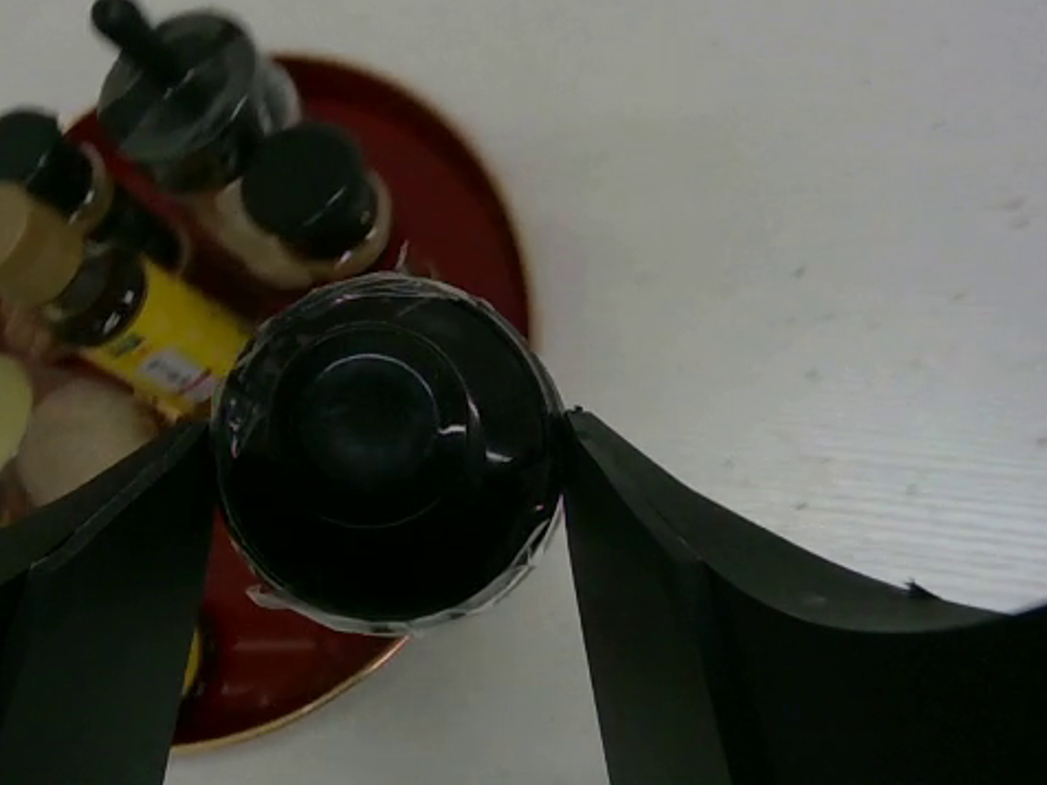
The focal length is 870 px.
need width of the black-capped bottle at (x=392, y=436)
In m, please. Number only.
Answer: 0.055
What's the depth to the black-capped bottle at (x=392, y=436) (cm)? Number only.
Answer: 13.2
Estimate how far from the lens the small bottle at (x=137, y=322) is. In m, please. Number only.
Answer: 0.276
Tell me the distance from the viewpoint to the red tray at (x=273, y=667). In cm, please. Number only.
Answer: 32.2
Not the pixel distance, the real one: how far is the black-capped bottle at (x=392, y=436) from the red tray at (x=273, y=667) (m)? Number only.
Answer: 0.226
